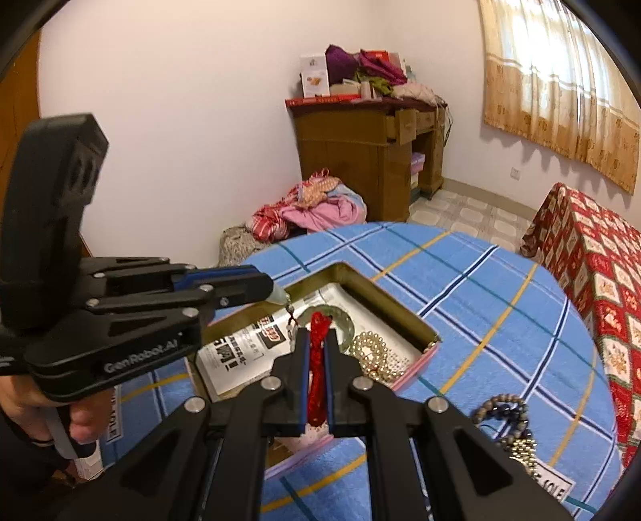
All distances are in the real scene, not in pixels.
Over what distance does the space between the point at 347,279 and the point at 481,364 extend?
18.1 cm

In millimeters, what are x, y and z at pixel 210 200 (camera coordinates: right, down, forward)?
(-499, -356, 1090)

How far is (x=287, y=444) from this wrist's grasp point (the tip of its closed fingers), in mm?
118

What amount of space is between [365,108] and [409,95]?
45.4 cm

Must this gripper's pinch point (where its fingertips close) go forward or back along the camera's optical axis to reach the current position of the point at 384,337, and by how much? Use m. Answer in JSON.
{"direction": "forward", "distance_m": 0.112}

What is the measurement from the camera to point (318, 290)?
29.3 cm

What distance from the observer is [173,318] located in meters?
0.089

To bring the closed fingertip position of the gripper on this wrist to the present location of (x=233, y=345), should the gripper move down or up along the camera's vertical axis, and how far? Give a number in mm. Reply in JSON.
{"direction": "down", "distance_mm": 40}

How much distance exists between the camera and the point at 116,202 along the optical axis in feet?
2.440

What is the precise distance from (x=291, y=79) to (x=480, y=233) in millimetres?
1529

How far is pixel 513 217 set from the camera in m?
1.482

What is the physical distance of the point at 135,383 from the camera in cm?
20.4

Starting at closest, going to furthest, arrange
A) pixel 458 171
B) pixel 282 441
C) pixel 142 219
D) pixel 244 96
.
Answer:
pixel 282 441 → pixel 142 219 → pixel 244 96 → pixel 458 171

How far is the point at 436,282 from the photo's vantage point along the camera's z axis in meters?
0.286

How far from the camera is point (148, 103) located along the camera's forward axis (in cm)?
64.9

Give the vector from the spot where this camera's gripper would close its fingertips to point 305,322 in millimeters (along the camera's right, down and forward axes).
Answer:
(-10, 16, 134)

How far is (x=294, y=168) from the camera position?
1.381m

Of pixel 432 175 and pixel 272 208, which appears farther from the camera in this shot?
pixel 432 175

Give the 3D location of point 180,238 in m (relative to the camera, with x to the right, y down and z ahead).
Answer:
(-0.638, -0.170, 1.052)

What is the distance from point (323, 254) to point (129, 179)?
0.940 meters

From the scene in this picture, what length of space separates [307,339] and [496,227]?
6.280 ft

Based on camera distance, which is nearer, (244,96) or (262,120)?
(244,96)

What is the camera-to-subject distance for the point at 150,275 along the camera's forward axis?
127 mm

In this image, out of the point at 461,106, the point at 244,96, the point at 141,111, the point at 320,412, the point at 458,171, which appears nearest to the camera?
the point at 320,412

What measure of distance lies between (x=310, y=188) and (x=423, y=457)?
1187 mm

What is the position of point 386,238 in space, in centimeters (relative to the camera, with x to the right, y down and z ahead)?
(11.4, -5.4, 36.6)

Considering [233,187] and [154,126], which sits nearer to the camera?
[154,126]
